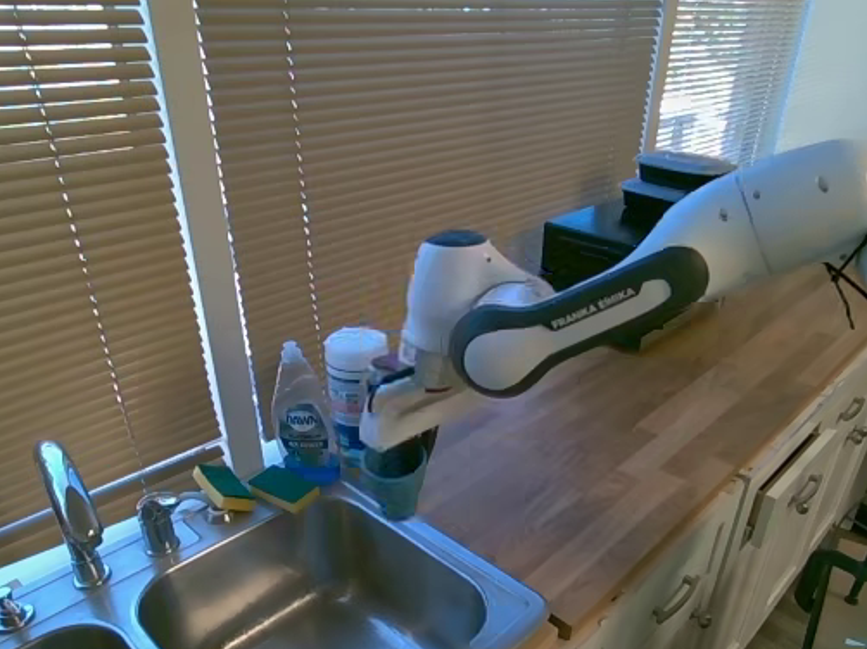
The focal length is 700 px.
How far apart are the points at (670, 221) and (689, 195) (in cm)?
4.0
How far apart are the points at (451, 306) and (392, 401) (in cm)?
13.1
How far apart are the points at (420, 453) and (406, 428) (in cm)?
7.8
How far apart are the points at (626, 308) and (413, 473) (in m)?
0.408
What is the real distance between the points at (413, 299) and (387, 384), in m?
0.104
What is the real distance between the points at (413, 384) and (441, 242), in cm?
17.4
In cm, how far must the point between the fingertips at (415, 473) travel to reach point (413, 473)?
1.2
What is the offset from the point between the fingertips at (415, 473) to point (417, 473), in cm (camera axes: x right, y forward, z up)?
0.2, -1.7, 0.2
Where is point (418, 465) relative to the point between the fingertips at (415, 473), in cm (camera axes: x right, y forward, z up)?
0.5, -2.5, 1.4
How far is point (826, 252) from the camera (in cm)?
66.0
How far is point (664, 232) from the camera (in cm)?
66.0
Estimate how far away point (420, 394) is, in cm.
85.6
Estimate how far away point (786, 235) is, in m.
0.633
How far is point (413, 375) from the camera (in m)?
0.848
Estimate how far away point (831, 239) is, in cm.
63.4
